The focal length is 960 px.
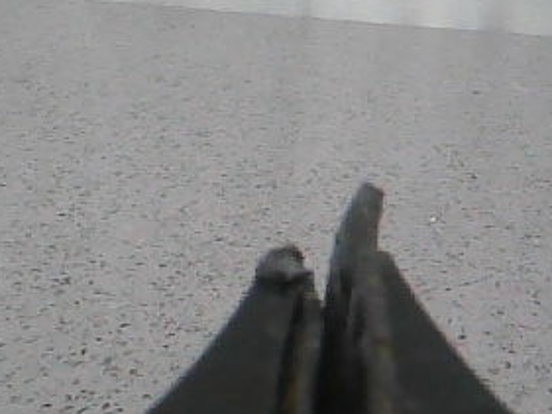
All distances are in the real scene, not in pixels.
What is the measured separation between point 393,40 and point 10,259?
1.392 feet

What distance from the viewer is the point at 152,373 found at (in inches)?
12.04

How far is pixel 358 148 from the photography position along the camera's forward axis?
501 mm

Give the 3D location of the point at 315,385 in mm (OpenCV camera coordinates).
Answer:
(4, 18, 103)

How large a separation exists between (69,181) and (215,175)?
65 mm

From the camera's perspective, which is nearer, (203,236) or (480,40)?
(203,236)

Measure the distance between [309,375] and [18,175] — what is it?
36.6 cm

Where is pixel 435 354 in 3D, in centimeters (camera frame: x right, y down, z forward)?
(1.5, 1.3, 8.9)

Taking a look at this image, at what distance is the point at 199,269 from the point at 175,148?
0.132 m

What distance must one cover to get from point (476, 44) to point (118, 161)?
0.359 m

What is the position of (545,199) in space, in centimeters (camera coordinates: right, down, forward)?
(12.6, -0.3, 44.9)

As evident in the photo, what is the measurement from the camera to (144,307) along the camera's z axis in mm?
343

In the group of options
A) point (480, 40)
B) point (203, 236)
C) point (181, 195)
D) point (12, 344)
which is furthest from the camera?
point (480, 40)

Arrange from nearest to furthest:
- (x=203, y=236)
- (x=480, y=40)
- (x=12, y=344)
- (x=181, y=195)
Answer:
(x=12, y=344)
(x=203, y=236)
(x=181, y=195)
(x=480, y=40)

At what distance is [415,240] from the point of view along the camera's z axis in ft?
1.312

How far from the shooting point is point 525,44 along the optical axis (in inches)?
28.87

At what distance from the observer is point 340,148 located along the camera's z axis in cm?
49.9

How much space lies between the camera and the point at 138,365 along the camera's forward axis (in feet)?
1.013

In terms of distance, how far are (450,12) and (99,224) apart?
0.461 metres

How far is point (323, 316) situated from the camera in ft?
0.372

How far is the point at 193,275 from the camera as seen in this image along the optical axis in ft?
1.193

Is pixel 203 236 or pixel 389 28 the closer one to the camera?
pixel 203 236
